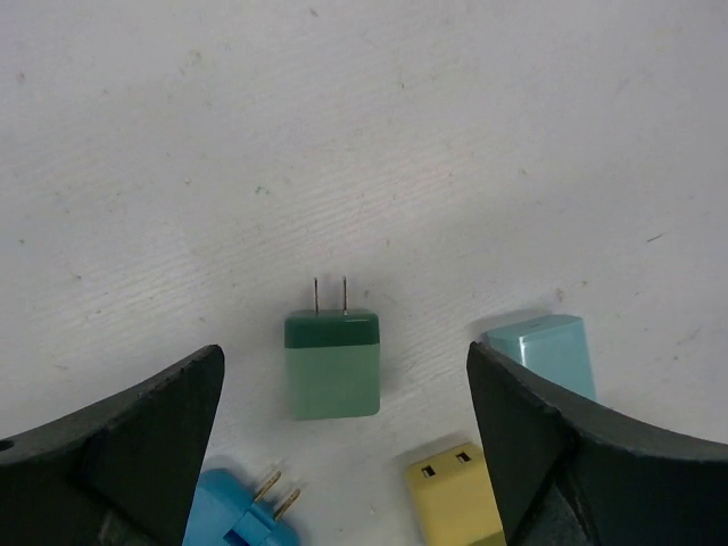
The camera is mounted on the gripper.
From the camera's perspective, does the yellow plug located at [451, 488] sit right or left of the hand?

Right

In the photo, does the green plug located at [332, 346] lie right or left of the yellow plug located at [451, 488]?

Left

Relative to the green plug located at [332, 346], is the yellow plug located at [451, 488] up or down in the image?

Down

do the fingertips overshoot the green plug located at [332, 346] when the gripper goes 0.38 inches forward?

No

